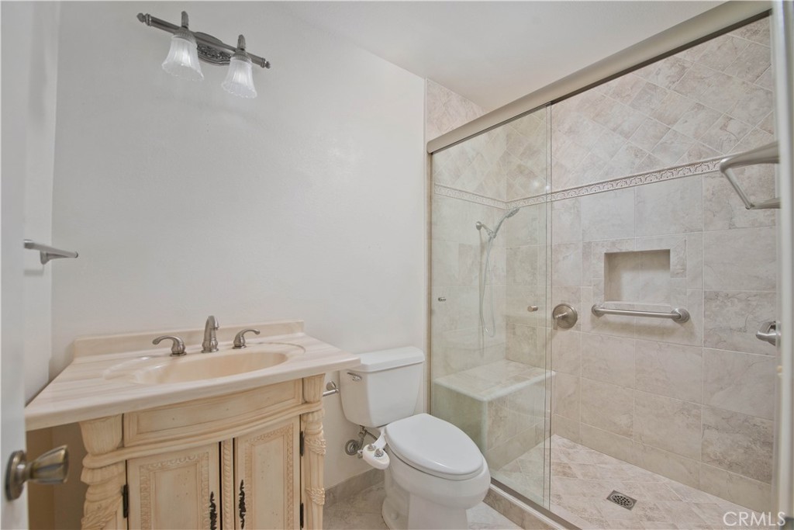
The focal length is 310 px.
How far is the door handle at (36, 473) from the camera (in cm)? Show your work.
Edges: (5, 473), (68, 473)
Actual size ≈ 9.0 cm
Size in the image = 68 − 5 = 63 px
Distance = focal length × actual size ÷ size in the image = 310 × 9.0 ÷ 63 = 44.3 cm
